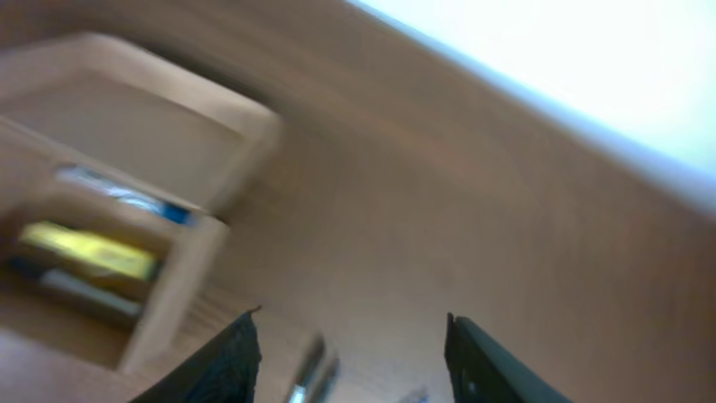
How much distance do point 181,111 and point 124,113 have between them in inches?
2.24

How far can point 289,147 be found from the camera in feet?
1.366

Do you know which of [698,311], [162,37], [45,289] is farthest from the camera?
[698,311]

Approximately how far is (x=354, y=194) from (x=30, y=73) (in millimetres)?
327

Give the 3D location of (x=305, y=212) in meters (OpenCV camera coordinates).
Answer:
(-0.055, 0.013, 0.408)

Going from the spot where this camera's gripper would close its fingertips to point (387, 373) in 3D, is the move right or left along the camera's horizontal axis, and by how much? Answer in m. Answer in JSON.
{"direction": "right", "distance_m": 0.036}

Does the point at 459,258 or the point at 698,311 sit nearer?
the point at 459,258

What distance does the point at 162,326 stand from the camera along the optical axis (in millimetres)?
331

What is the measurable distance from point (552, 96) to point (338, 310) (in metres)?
0.380

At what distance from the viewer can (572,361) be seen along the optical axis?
0.432 m

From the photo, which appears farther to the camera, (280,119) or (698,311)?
(698,311)

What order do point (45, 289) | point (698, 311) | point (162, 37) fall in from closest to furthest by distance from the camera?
point (45, 289) < point (162, 37) < point (698, 311)

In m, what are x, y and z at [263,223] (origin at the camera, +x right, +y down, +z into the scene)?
(-0.100, 0.025, 0.399)

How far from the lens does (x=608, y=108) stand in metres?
0.446

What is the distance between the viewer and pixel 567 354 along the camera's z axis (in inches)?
17.01

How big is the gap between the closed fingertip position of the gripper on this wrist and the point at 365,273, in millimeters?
317

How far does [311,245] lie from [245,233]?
7.3cm

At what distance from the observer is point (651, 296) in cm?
46.3

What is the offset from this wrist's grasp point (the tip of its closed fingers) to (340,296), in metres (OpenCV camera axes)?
(-0.015, 0.070, 0.305)

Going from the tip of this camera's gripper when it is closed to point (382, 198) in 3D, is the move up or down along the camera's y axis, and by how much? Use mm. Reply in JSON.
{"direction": "up", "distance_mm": 37}

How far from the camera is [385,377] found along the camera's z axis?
0.394 meters

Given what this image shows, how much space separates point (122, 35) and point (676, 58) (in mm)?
578

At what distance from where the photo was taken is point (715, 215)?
49.8cm

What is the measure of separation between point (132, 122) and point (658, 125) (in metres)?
0.609

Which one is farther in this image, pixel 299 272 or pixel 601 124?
pixel 601 124

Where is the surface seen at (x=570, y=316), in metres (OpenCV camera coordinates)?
(0.263, 0.141, 0.440)

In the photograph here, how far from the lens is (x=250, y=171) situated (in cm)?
40.5
